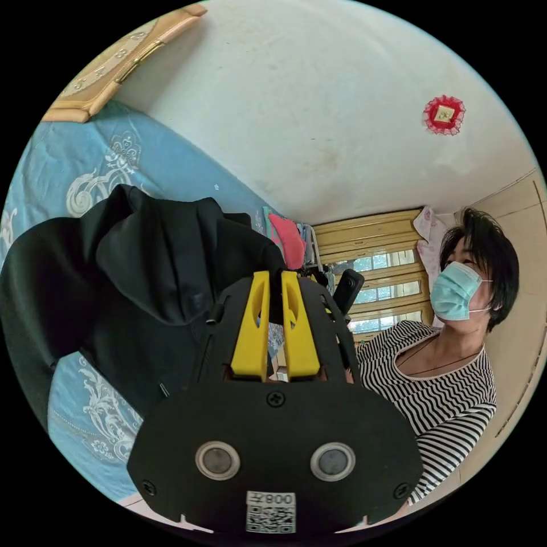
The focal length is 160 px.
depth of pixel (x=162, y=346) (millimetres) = 288
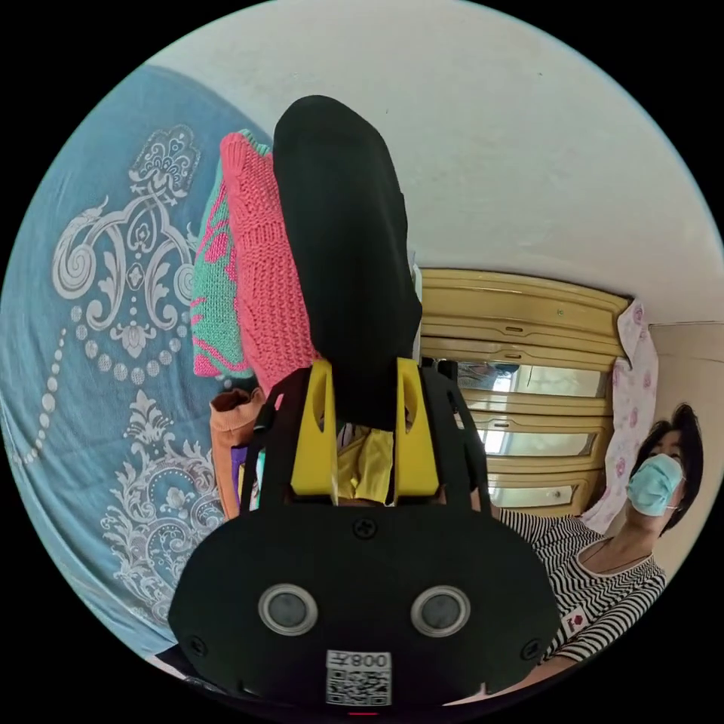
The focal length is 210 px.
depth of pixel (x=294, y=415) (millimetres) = 86
